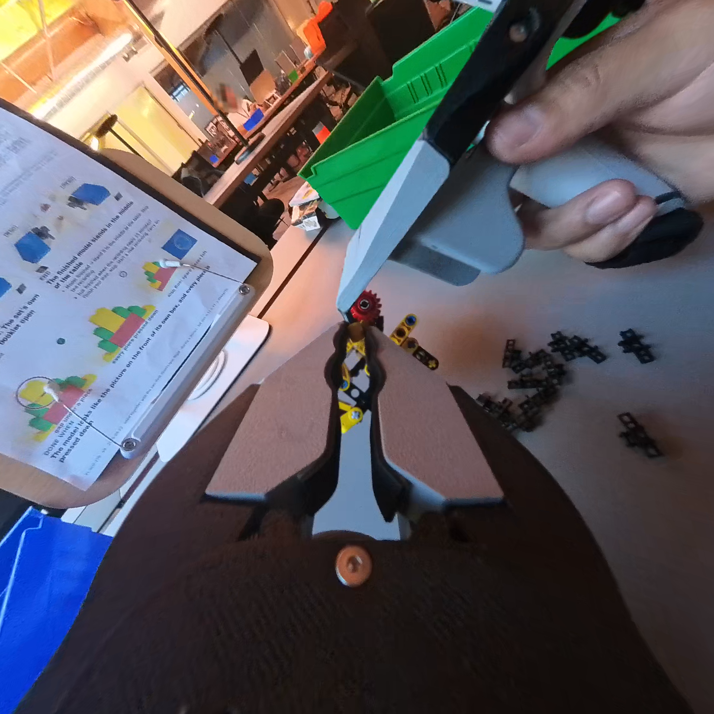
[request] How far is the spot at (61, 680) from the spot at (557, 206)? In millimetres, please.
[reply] ~202 mm
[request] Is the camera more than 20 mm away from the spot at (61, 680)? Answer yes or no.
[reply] yes
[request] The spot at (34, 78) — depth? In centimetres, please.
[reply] ~421.3 cm
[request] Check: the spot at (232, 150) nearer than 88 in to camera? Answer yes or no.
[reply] no
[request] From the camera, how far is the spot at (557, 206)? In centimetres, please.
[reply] ~14.0 cm
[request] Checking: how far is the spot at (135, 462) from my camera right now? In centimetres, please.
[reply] ~29.5 cm
